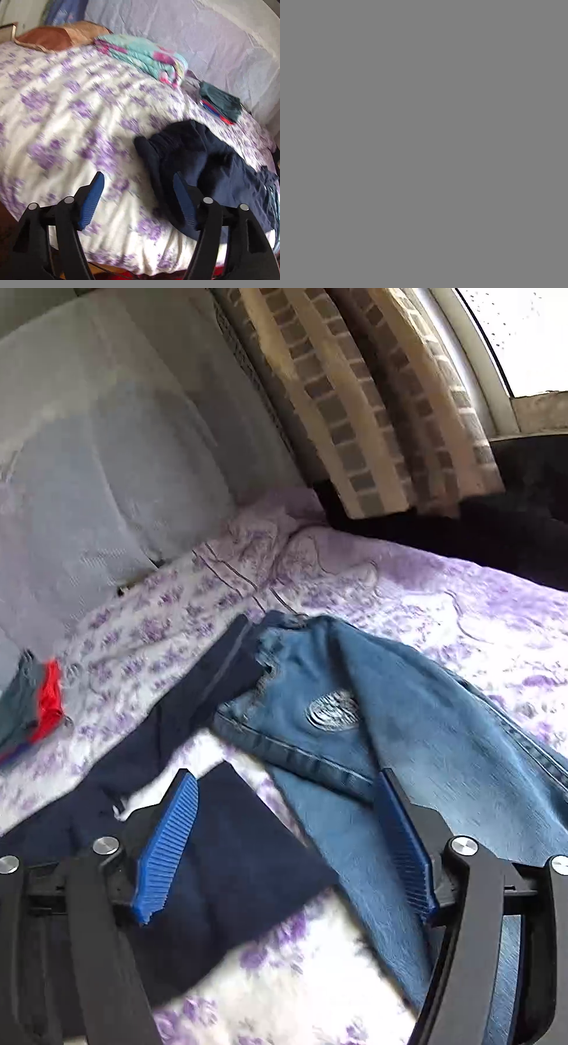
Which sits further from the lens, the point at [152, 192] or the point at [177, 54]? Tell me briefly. The point at [177, 54] is more distant.
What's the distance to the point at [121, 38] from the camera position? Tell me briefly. Roughly 46.7 cm.
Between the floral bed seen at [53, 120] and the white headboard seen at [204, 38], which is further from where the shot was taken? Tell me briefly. The white headboard is the farther one.
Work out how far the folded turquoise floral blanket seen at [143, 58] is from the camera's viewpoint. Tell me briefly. 47.4 cm or so.
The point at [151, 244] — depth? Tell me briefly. Roughly 12.2 cm from the viewpoint.
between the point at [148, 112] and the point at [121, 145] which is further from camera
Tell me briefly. The point at [148, 112] sits farther back.
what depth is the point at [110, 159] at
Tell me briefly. It's roughly 16.8 cm from the lens.
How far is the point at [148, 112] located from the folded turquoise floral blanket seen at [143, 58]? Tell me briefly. Around 32.7 cm, point to point.
